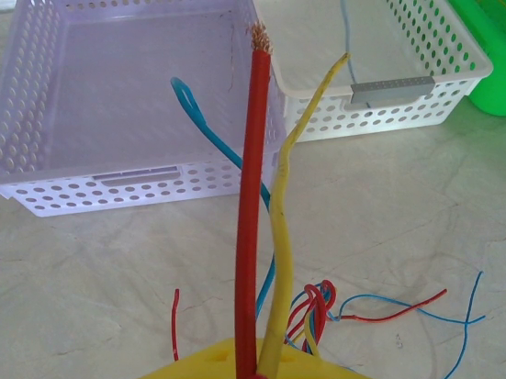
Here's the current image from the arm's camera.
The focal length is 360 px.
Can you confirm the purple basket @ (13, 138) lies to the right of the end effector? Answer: No
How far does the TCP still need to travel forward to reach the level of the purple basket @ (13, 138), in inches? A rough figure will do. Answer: Approximately 10 in.
